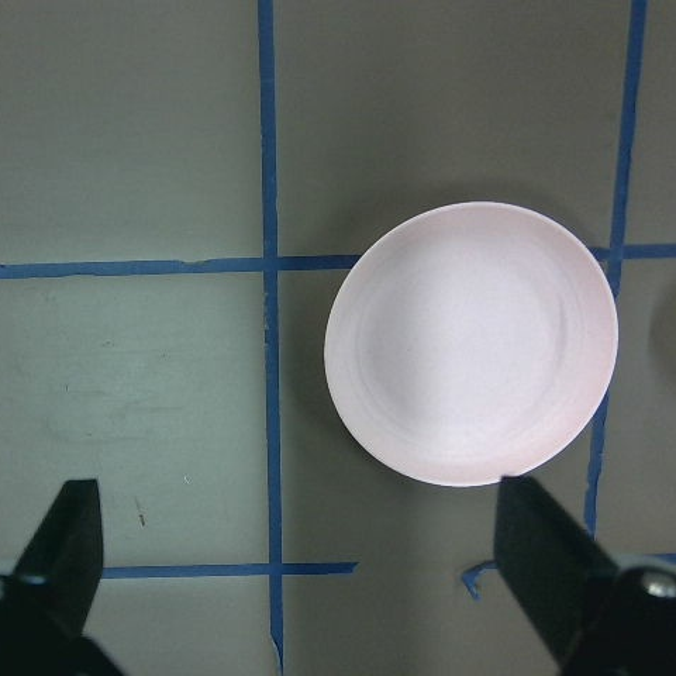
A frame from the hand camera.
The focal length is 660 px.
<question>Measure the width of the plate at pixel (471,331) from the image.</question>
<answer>0.198 metres</answer>
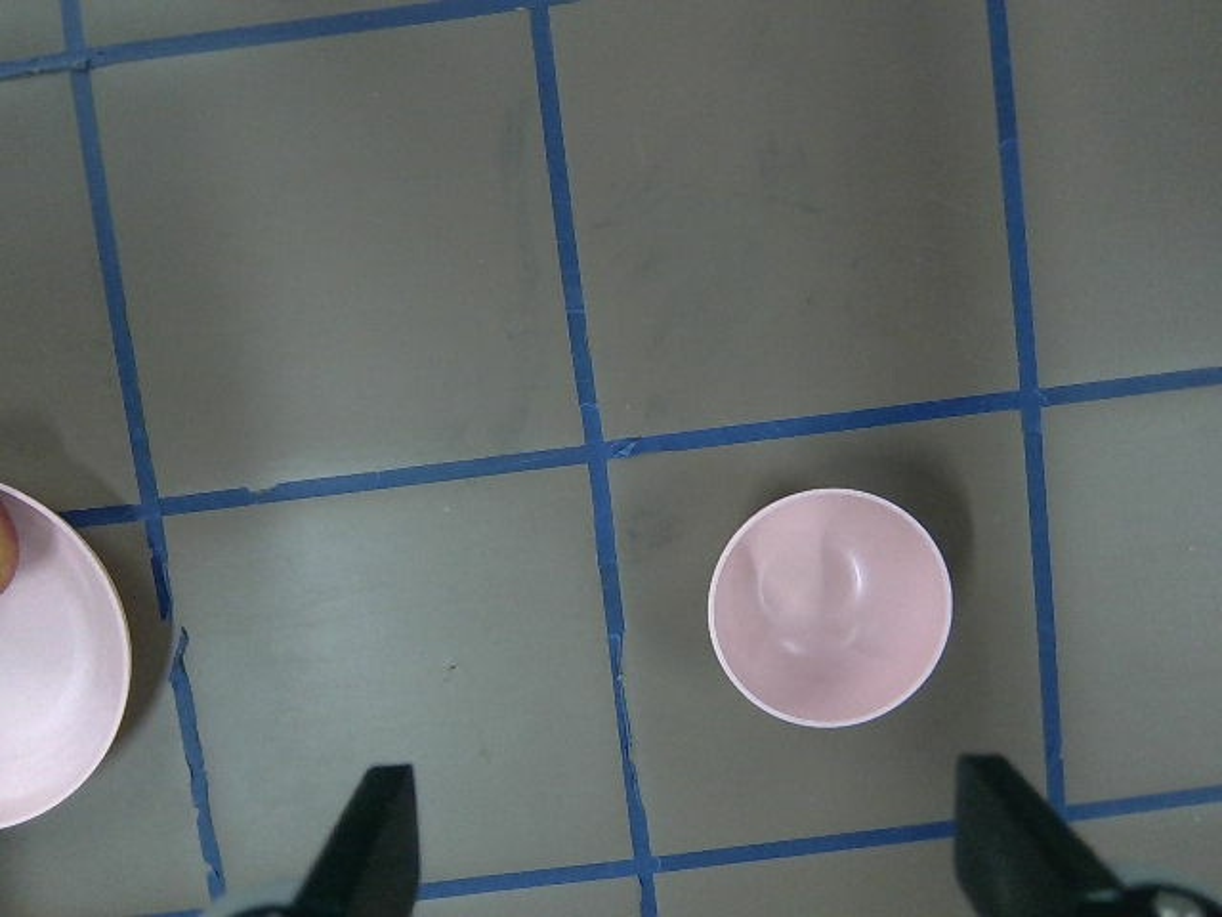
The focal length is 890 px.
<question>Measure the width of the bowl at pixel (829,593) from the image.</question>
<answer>0.121 metres</answer>
